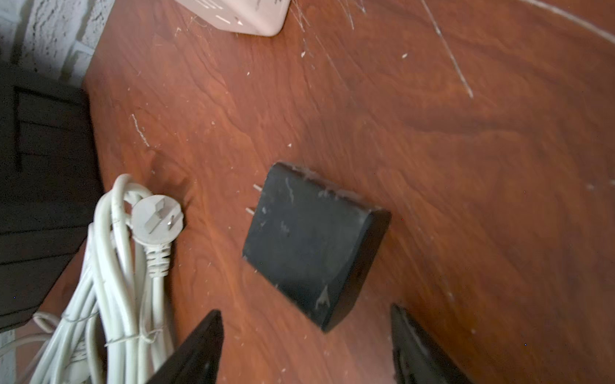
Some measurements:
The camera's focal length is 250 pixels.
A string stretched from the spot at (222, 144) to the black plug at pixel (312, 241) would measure 10.3 cm.
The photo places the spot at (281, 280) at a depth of 10.3 cm.
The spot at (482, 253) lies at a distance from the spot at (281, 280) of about 7.5 cm.
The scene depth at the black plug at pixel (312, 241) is 9.6 cm.
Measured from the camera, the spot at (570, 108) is 7.5 cm away.
